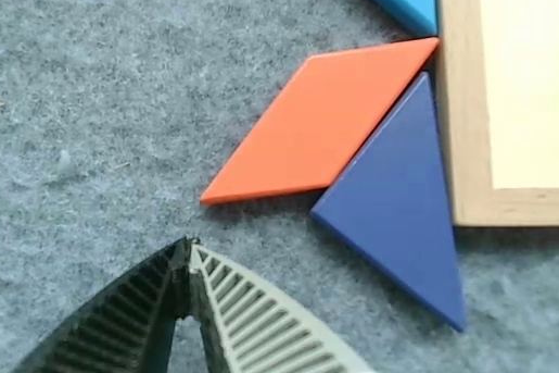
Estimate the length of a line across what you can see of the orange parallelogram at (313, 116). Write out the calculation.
Physical span ≈ 2.5 cm
Endpoints: (280, 90), (356, 149)
Span in pixels = √((356 − 280)² + (149 − 90)²) = 96 px
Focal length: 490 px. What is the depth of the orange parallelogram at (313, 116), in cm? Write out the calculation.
Depth = focal length × physical span / span in pixels = 490 × 2.5 / 96 = 12.8 cm
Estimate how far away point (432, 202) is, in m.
0.122
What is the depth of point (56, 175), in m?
0.142
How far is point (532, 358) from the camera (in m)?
0.123
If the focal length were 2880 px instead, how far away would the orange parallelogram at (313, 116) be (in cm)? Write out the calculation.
Depth = focal length × physical span / span in pixels = 2880 × 2.5 / 96 = 75.0 cm
